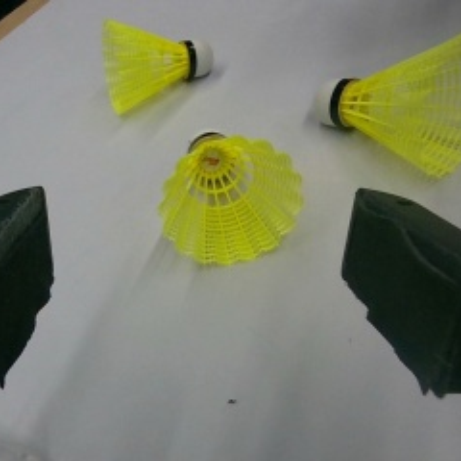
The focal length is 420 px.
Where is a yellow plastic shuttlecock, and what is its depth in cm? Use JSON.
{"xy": [415, 106], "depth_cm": 18.9}
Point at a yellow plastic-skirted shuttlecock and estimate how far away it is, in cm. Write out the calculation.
Position in the image: (231, 204)
Endpoints: (166, 191), (297, 211)
Size in pixels = sqrt((297 - 166)^2 + (211 - 191)^2) = 133 px
Physical size: about 6.3 cm
Distance = focal length * physical size / size in pixels = 420 * 6.3 / 133 = 19.9 cm
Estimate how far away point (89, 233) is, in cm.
24.1
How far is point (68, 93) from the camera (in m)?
0.355
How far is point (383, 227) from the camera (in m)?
0.090
